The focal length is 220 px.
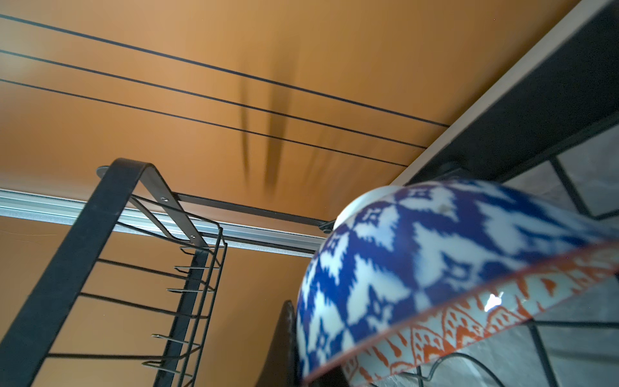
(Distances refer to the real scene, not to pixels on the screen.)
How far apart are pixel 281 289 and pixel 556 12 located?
55.8 cm

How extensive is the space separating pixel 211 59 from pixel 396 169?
25.6 cm

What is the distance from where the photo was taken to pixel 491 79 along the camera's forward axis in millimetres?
191

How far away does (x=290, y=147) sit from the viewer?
28.7cm

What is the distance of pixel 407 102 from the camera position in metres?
0.216

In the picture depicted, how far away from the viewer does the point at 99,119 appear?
273 millimetres

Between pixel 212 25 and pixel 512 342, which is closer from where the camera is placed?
pixel 512 342

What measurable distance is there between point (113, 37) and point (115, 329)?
0.502 metres

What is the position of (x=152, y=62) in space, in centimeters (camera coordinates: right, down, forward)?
(-14.0, -11.0, 20.3)

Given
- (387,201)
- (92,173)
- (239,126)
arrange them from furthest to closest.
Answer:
(92,173), (239,126), (387,201)

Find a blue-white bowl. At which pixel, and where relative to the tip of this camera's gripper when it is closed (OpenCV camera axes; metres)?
(418, 268), offset (0.027, -0.033, -0.045)

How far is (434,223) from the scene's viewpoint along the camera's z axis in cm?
5.5

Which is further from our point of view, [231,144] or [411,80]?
[231,144]

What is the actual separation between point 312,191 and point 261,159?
0.357 feet

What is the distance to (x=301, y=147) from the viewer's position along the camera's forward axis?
285 millimetres

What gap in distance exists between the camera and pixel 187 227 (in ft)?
0.752

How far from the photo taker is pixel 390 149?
27.4 centimetres

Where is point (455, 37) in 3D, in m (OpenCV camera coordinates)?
(0.118, -0.108, 0.167)
